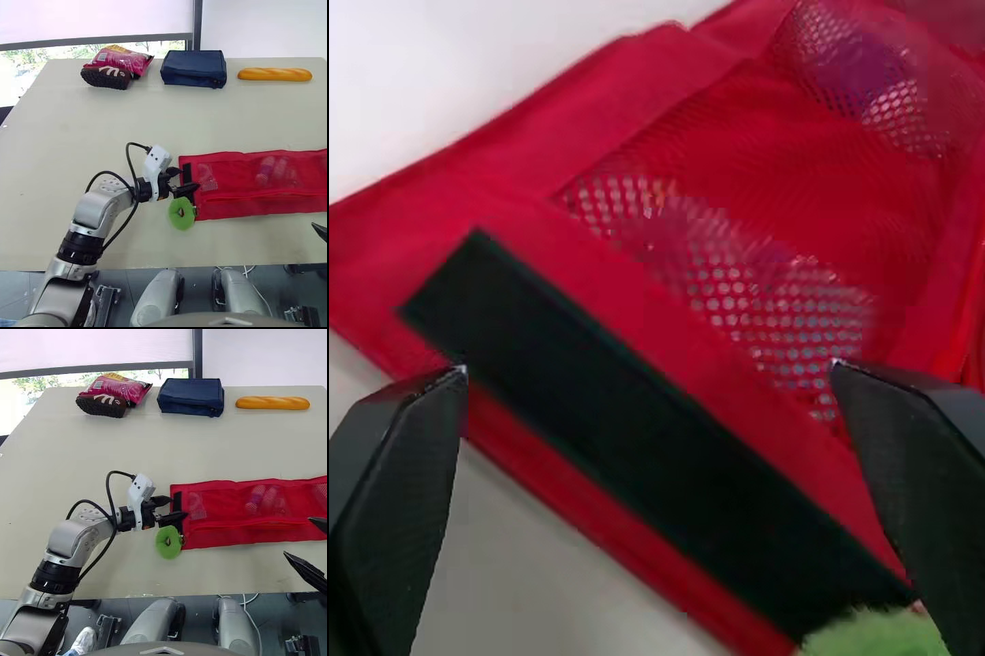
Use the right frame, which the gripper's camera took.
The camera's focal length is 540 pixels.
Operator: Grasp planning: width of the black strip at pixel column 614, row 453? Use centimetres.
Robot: 2.3 cm
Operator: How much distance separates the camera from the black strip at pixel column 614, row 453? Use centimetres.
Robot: 10.2 cm
